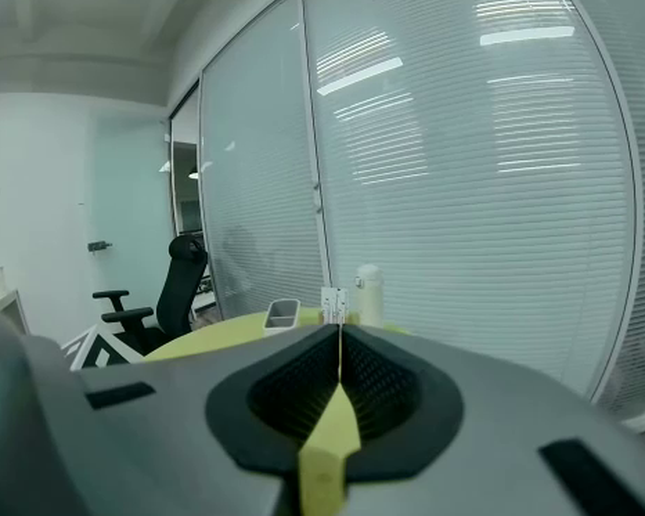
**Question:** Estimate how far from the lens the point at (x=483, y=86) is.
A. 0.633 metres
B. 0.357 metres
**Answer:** B

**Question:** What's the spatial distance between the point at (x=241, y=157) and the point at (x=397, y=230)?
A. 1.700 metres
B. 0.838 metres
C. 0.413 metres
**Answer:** B

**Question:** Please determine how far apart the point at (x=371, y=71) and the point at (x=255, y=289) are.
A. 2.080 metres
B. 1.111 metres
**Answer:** B

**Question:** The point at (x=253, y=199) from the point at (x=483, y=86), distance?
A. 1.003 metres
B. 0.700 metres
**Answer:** A

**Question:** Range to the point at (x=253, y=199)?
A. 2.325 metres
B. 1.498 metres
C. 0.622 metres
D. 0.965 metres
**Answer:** D

